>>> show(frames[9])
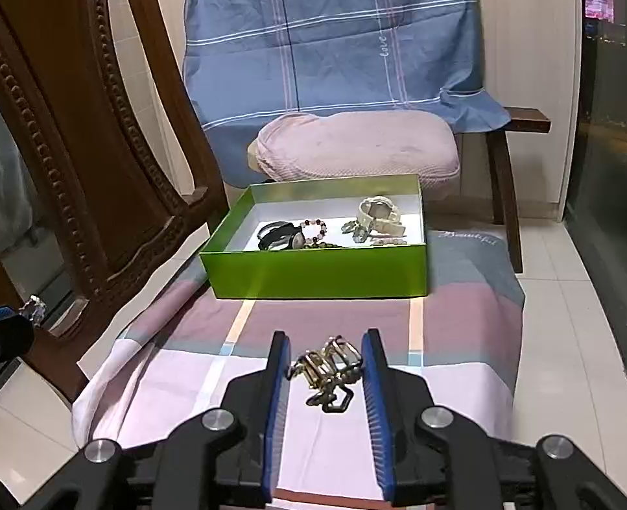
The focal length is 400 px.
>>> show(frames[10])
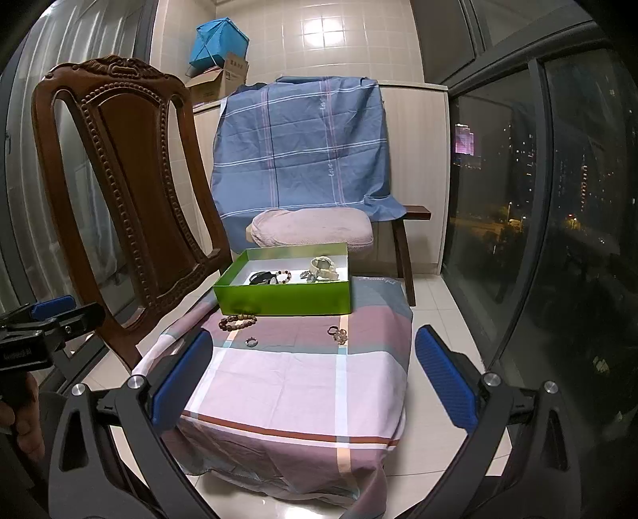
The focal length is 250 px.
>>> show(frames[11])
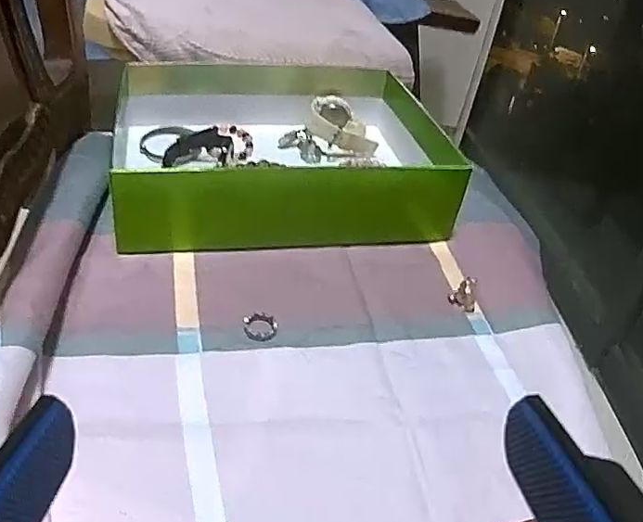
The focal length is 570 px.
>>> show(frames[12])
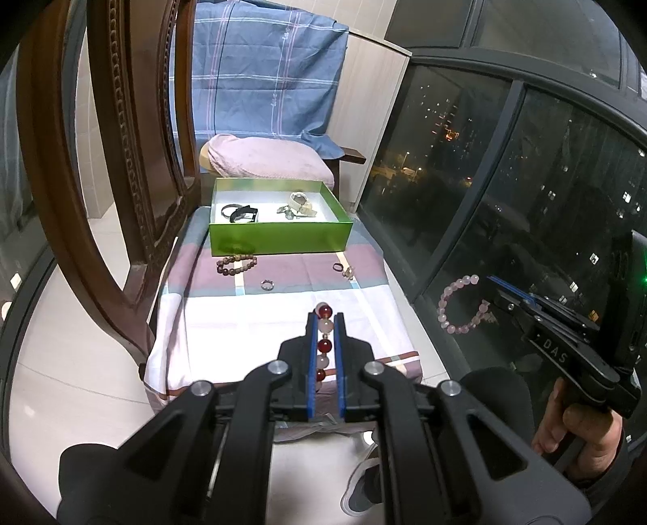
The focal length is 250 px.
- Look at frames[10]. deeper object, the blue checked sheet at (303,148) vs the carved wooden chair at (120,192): blue checked sheet
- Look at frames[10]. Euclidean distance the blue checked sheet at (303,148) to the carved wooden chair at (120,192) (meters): 1.017
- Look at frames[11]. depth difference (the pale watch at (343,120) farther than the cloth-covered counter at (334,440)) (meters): 0.260
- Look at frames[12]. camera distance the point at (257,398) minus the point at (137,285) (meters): -0.170
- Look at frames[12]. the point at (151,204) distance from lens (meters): 0.271
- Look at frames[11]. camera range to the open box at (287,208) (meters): 0.415
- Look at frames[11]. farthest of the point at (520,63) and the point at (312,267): point at (520,63)
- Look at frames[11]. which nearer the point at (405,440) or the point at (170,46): point at (405,440)
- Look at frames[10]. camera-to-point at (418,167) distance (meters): 1.157
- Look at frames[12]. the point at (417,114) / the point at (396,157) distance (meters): 0.284
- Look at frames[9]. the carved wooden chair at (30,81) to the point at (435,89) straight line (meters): 1.080
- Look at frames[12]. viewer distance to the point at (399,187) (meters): 1.250
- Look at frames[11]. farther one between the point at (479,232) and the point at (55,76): point at (479,232)
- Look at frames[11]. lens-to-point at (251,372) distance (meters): 0.345
